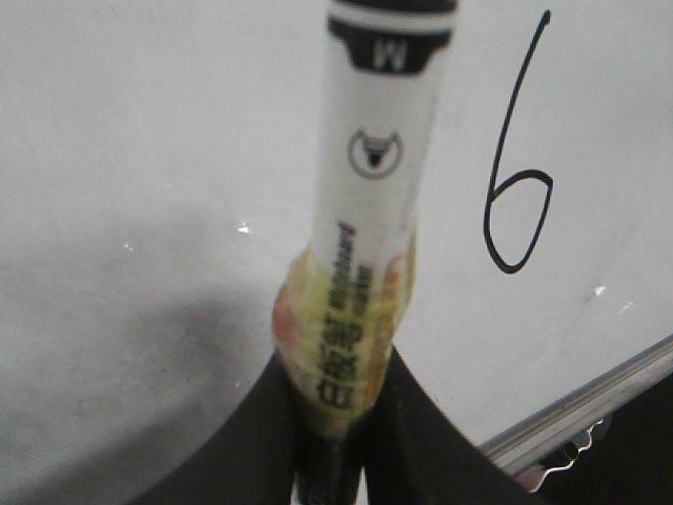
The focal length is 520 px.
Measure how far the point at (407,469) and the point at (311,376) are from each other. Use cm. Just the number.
2.4

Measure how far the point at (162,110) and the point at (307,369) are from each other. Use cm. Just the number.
7.2

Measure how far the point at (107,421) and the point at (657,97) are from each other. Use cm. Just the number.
26.3

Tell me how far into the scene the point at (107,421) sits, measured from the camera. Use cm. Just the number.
13.1

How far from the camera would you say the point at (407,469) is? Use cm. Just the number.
6.8

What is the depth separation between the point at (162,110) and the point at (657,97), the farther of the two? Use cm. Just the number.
12.5

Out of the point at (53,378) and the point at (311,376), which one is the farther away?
point at (53,378)

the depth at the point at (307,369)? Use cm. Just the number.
8.7

